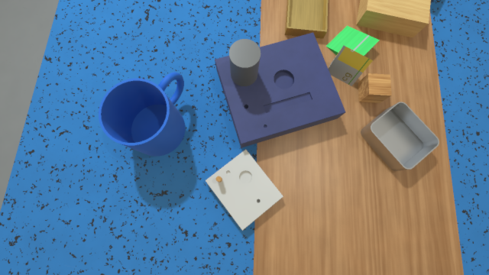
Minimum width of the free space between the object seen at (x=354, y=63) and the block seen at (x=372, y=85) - 6 millimetres
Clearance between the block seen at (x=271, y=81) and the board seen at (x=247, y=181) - 6 millimetres
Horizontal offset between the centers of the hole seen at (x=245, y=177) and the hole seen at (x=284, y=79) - 153 millimetres
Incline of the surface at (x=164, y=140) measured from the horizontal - 90°
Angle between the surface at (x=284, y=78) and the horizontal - 0°
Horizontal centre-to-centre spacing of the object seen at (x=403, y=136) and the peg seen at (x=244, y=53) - 248 millimetres
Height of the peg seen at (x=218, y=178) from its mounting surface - 20 millimetres
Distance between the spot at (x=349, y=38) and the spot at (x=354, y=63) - 67 millimetres
